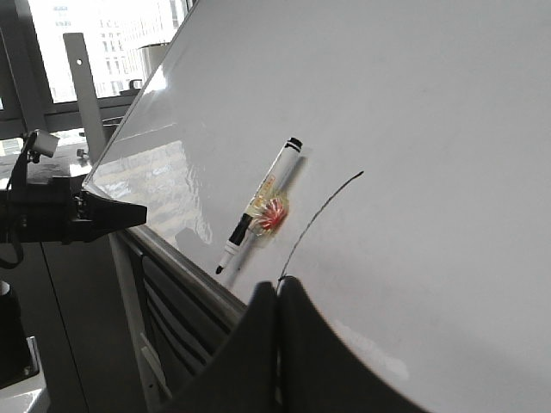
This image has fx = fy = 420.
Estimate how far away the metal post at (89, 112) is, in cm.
77.3
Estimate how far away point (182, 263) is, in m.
0.47
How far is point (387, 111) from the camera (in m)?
0.34
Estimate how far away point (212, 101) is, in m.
0.61
